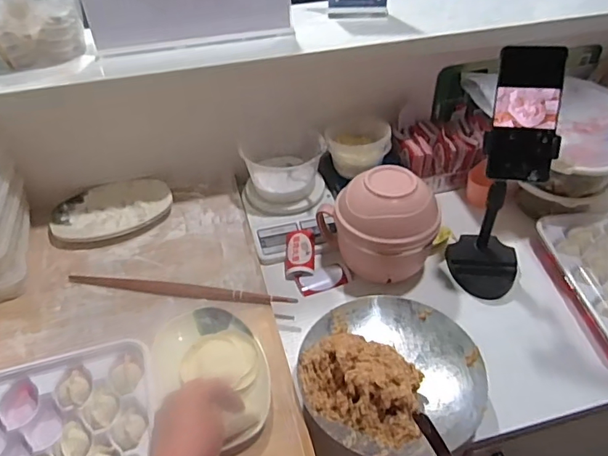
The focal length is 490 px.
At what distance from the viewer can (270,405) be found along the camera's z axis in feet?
1.92

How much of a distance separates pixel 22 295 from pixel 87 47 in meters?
0.39

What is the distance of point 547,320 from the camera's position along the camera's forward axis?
2.276 ft

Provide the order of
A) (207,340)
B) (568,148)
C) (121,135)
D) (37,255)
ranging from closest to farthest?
1. (207,340)
2. (568,148)
3. (37,255)
4. (121,135)

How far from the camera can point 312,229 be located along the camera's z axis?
827 mm

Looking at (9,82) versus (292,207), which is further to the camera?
(292,207)

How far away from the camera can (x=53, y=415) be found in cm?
58.0

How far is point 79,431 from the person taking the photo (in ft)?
1.81

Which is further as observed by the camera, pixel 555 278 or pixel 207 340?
pixel 555 278

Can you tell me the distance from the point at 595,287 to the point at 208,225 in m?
0.60

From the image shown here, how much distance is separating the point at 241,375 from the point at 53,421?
0.22 m

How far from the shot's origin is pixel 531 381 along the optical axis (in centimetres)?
65.1

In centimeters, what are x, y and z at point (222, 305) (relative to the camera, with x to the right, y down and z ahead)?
(-11.5, 10.9, 69.5)

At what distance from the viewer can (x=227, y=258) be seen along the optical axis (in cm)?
77.6

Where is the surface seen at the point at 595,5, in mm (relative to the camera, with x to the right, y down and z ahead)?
(691, -526, 1165)

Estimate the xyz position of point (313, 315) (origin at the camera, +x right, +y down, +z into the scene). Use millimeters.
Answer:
(14, 130, 727)

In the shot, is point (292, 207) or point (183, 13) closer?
point (183, 13)

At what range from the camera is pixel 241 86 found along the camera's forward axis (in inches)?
34.74

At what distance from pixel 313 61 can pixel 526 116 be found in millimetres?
375

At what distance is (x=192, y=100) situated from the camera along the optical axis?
891 millimetres

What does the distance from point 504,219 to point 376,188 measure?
342 mm

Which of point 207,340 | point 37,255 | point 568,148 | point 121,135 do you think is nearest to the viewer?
point 207,340

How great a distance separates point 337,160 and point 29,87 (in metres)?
0.49
